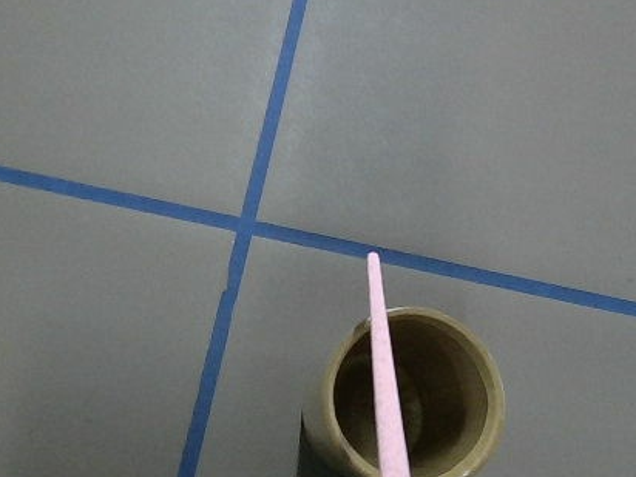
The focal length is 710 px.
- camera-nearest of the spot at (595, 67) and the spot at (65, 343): spot at (65, 343)
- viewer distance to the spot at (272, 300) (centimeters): 45.4
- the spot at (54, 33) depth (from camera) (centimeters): 49.7
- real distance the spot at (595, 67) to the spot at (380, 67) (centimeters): 16.2
